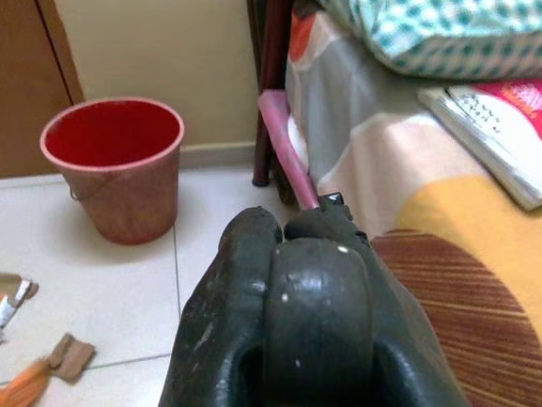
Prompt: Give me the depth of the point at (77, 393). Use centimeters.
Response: 72.7 cm.

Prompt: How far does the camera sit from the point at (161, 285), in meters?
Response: 0.886 m.

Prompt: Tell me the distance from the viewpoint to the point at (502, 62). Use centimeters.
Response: 47.3 cm.

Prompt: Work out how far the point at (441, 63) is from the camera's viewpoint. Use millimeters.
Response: 453 mm.

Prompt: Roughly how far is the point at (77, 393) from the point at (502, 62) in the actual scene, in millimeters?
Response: 873 mm.

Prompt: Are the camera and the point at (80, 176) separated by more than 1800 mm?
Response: No.

